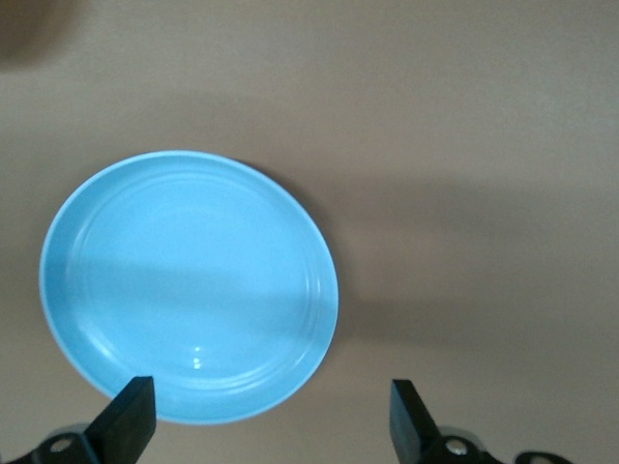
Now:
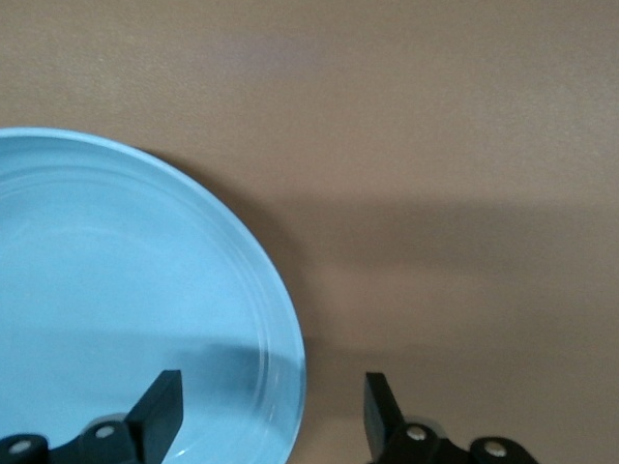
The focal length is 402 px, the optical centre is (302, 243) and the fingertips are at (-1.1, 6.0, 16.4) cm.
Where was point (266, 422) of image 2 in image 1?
[308, 338]
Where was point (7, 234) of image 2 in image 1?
[149, 211]
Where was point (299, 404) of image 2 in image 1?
[333, 326]
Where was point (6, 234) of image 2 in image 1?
[148, 211]
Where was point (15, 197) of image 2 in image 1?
[156, 188]
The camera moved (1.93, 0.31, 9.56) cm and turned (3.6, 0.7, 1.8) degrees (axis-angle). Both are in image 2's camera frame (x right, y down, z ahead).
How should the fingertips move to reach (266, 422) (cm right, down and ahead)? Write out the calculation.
Match in image 1: (308, 338)
Lens distortion: small
Corrected for the turn = (308, 338) rotated by (-3.6, -0.7, -1.8) degrees = (307, 365)
Shift in y = 365 - 422 = -57 px
Pixels from centre = 365 - 243 = 122 px
Depth = (focal length × move down - pixels from centre × move ahead) / shift = (402 × 0.31 - 122 × 9.56) / (-57) = (124.62 - 1166.32) / (-57) = -1041.7 / (-57) = 18.3 cm
Right of the camera = (x - centre x) × depth / focal length = (266 - 302) × 18.3 / 402 = -1.6 cm
Down from the camera = (y - centre y) × depth / focal length = (422 - 243) × 18.3 / 402 = 8.1 cm
Offset = (right, down, depth) - fingertips = (-1.6, 8.1, 18.3) - (-1.1, 6.0, 16.4) = (-0.5, 2.1, 1.9) cm
Between the fingers? no
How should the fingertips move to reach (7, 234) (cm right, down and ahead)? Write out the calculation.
Match in image 1: (149, 211)
Lens distortion: small
Corrected for the turn = (149, 211) rotated by (-3.6, -0.7, -1.8) degrees = (143, 241)
Shift in x = 143 - 7 = 136 px
Pixels from centre = 143 - 302 = -159 px
Depth = (focal length × move right - pixels from centre × move ahead) / shift = (402 × 1.93 - (-159) × 9.56) / 136 = (775.86 - (-1520.04)) / 136 = 2295.9 / 136 = 16.9 cm
Right of the camera ≈ -12.6 cm
Down from the camera ≈ -0.4 cm
Offset = (right, down, depth) - fingertips = (-12.6, -0.4, 16.9) - (-1.1, 6.0, 16.4) = (-11.5, -6.4, 0.5) cm
Between the fingers? no
